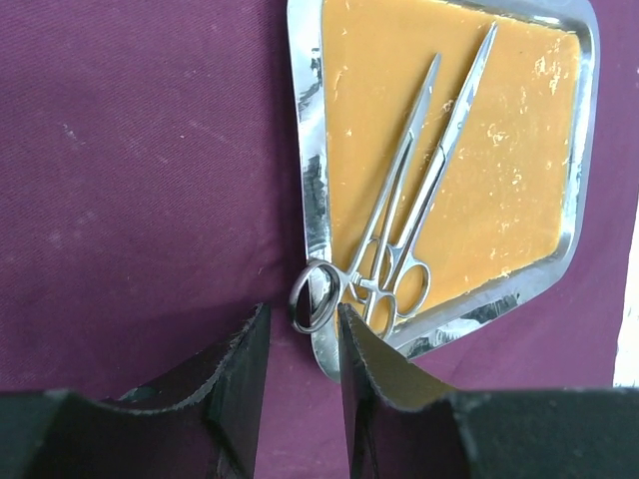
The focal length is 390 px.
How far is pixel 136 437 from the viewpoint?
45mm

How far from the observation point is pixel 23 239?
10.3cm

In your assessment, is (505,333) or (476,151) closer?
(476,151)

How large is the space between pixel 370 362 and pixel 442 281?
0.470 feet

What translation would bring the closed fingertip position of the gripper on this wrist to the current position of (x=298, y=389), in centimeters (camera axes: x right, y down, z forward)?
(-0.4, 4.0, 2.2)

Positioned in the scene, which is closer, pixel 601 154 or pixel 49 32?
pixel 49 32

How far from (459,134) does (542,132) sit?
0.097 meters

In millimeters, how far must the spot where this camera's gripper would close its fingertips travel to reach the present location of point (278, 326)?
18

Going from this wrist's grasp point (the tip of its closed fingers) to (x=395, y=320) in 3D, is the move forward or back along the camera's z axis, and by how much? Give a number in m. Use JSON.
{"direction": "forward", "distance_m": 0.049}

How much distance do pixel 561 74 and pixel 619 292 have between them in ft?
1.007

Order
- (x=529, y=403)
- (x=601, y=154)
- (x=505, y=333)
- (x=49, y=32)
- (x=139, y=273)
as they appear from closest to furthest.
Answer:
(x=529, y=403) → (x=49, y=32) → (x=139, y=273) → (x=505, y=333) → (x=601, y=154)

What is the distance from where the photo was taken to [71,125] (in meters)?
0.105

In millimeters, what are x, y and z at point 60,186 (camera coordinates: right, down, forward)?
(-73, -16, 106)

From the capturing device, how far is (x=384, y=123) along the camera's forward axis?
172 mm

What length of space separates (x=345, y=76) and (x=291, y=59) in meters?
0.031

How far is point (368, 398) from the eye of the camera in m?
0.063

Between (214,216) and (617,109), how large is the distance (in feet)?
1.238

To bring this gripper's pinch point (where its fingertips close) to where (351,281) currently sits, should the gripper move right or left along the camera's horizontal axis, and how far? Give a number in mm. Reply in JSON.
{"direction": "right", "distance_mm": 20}

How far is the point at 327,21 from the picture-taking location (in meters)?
0.145

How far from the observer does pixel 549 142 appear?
0.874 ft

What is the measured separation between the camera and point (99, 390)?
0.398ft

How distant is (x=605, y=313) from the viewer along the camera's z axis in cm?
42.3

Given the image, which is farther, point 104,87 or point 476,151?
point 476,151

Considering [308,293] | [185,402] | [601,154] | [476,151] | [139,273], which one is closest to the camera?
[185,402]

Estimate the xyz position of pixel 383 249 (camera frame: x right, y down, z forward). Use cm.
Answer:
(2.7, 0.3, 18.0)

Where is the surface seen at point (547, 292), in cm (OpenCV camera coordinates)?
(18.0, 4.1, 31.4)
